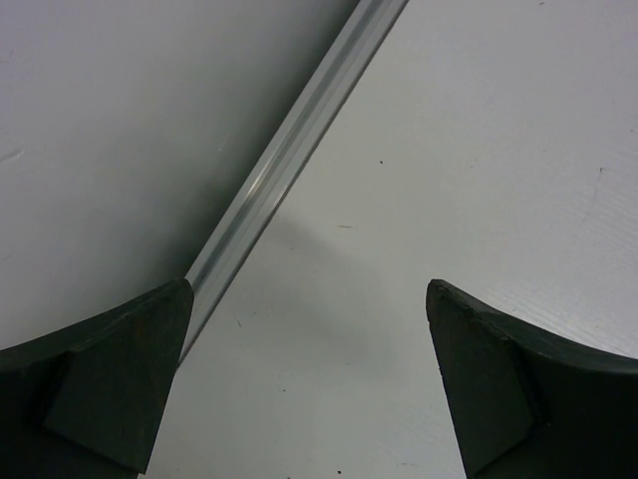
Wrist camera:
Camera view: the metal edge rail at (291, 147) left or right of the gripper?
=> Horizontally, the metal edge rail at (291, 147) is offset from the gripper to the left.
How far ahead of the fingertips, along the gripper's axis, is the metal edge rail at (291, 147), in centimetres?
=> Moving straight along its axis, the tool tip reaches the level of the metal edge rail at (291, 147) after 17.5 cm.
